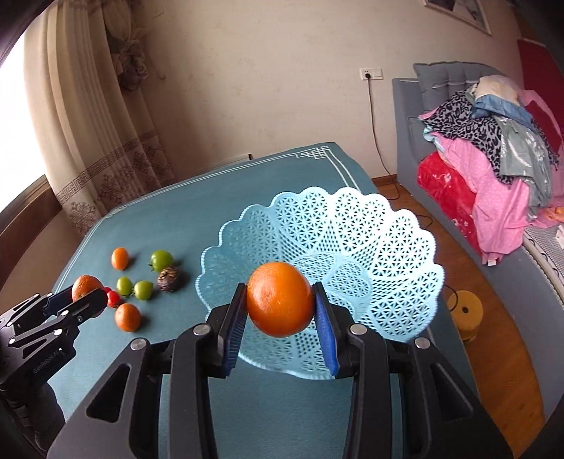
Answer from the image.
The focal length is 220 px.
With the gripper at the image centre, which of its sides is less likely to bump the pale blue lattice plastic basket at <371, 254>, left or right?
Left.
Moving sideways, through which edge could the pale blue lattice plastic basket at <371, 254> leave the frame after the shorter trip: right or left?
Right.
